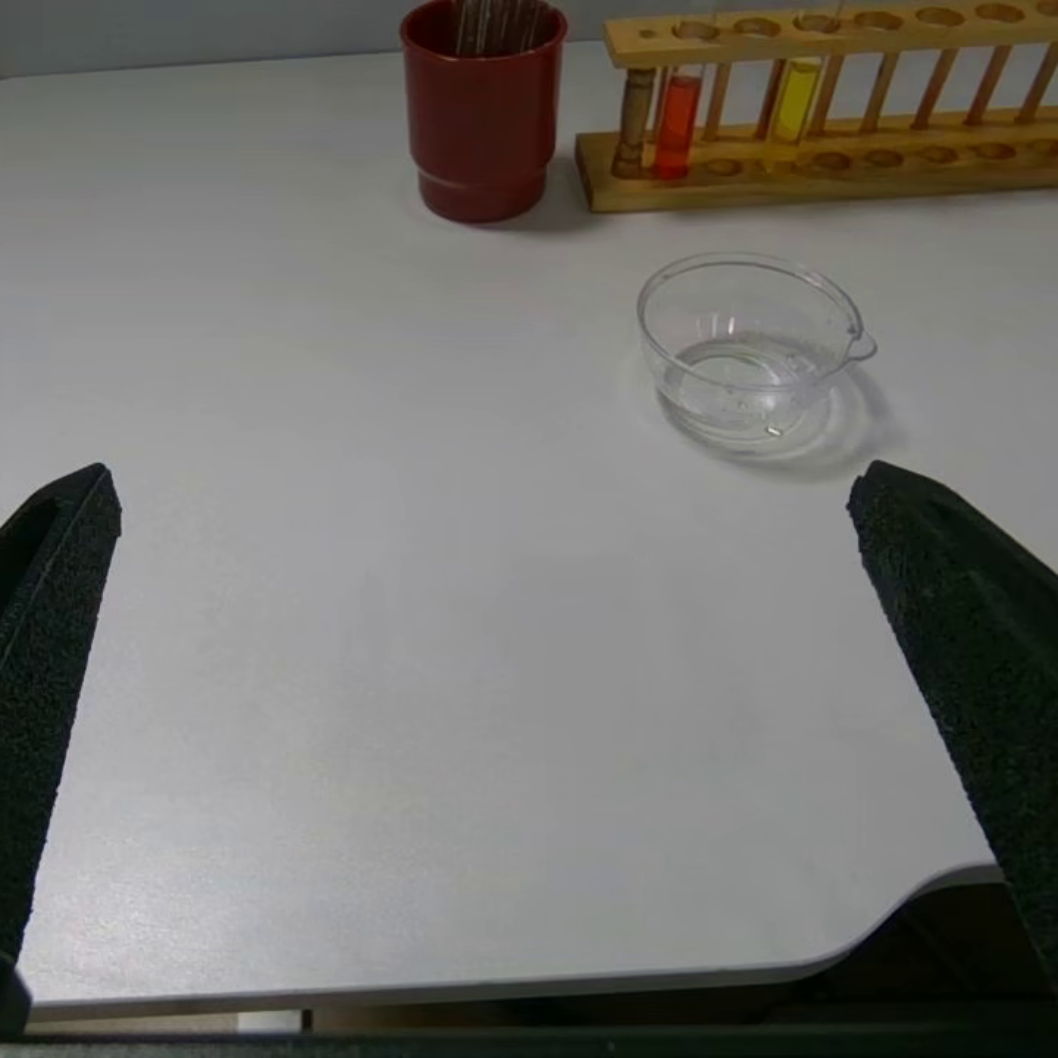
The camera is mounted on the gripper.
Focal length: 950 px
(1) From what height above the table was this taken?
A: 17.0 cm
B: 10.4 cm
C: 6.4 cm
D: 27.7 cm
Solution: D
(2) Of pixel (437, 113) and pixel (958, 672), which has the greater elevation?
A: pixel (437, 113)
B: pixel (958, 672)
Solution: B
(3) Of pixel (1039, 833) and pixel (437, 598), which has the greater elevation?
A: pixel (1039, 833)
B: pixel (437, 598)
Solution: A
